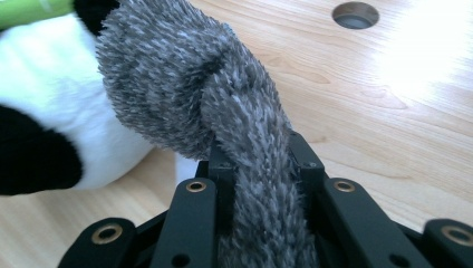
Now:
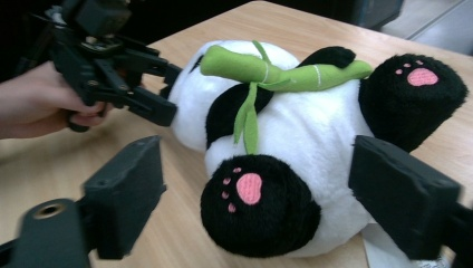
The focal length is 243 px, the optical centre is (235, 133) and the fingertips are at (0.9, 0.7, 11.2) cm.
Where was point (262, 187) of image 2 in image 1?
out of view
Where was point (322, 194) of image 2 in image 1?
[59, 121]
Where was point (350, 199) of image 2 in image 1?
[101, 118]
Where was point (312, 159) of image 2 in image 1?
[34, 89]
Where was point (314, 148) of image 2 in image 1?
[33, 77]
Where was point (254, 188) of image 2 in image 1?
out of view
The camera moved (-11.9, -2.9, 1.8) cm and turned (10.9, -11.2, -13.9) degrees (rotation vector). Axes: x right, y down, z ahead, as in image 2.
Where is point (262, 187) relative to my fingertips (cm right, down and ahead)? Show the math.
In image 1: out of view, so can't triangulate
Estimated depth ≈ 11.3 cm
Right of the camera = (x - centre x) × depth / focal length = (262 - 235) × 11.3 / 243 = 1.3 cm
Down from the camera = (y - centre y) × depth / focal length = (187 - 133) × 11.3 / 243 = 2.5 cm
From the fingertips = (right, down, depth) - fingertips = (1.3, 2.5, 11.3) - (0.9, 0.7, 11.2) = (0.4, 1.8, 0.1) cm
Would closing now pinch that exact spot? maybe
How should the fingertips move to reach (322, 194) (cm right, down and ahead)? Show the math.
In image 1: (59, 121)
Lens distortion: small
Without the rotation = (59, 121) rotated by (-10.9, 11.2, 13.9) degrees = (125, 134)
Shift in x = 125 - 322 = -197 px
Pixels from centre = 125 - 235 = -110 px
Depth = (focal length × move right - pixels from centre × move ahead) / shift = (243 × (-11.9) - (-110) × 1.8) / (-197) = (-2891.7 - (-198)) / (-197) = -2693.7 / (-197) = 13.7 cm
Right of the camera = (x - centre x) × depth / focal length = (322 - 235) × 13.7 / 243 = 4.9 cm
Down from the camera = (y - centre y) × depth / focal length = (194 - 133) × 13.7 / 243 = 3.4 cm
From the fingertips = (right, down, depth) - fingertips = (4.9, 3.4, 13.7) - (0.9, 0.7, 11.2) = (4.0, 2.7, 2.5) cm
Would closing now pinch that exact spot? no
